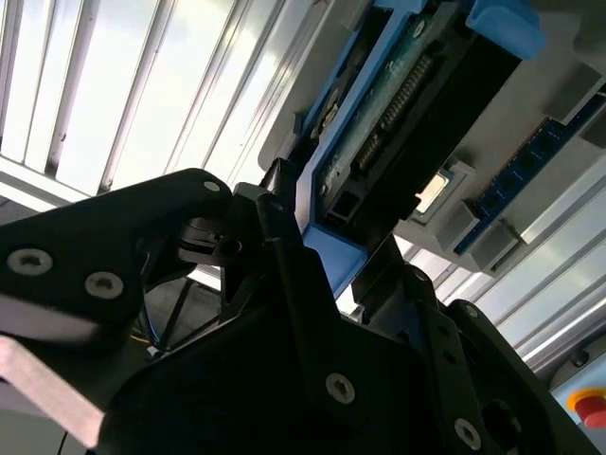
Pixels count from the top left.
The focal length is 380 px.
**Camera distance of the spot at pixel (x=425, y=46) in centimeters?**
9.7

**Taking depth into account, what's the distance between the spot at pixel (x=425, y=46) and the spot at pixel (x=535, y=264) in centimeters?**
28.7

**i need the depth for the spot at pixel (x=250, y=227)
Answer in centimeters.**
10.6

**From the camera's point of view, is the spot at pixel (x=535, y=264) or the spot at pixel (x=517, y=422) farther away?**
spot at pixel (x=535, y=264)

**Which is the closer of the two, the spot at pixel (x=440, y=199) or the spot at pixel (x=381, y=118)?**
spot at pixel (x=381, y=118)

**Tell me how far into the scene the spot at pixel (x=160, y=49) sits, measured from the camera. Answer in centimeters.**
23.6

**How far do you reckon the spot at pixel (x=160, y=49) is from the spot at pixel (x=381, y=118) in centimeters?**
19.0

